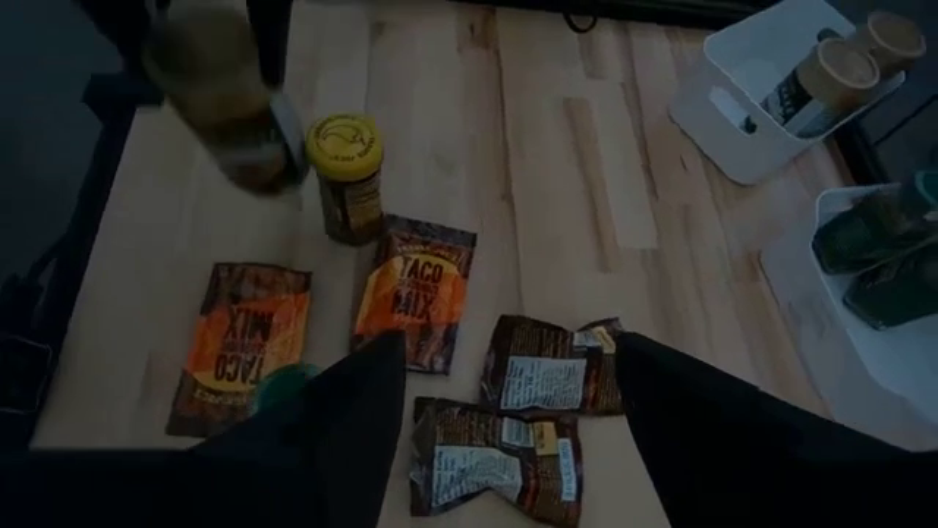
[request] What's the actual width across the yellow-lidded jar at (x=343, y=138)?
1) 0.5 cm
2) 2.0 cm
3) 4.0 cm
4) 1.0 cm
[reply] 3) 4.0 cm
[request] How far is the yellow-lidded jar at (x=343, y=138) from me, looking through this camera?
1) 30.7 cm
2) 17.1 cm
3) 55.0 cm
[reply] 1) 30.7 cm
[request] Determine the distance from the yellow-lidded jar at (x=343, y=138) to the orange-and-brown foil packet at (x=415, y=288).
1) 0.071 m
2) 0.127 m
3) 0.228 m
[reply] 2) 0.127 m
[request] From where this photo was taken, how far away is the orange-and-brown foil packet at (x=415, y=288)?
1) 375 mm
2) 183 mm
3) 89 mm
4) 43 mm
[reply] 1) 375 mm
